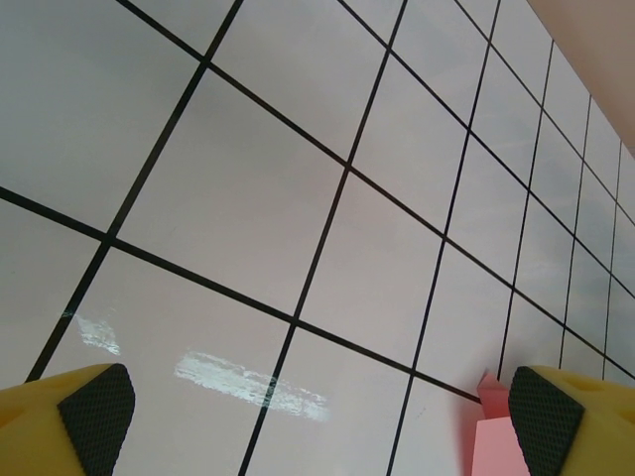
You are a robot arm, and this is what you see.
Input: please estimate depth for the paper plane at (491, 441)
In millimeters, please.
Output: Estimated at 279 mm.
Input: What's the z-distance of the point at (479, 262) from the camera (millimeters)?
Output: Maybe 314 mm.
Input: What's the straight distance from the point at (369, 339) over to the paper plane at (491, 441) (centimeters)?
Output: Approximately 13.2 cm.
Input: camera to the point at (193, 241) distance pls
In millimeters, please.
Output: It's 184 mm away.
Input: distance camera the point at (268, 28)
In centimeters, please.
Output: Close to 22.0 cm.
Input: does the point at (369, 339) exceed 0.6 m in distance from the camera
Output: nope
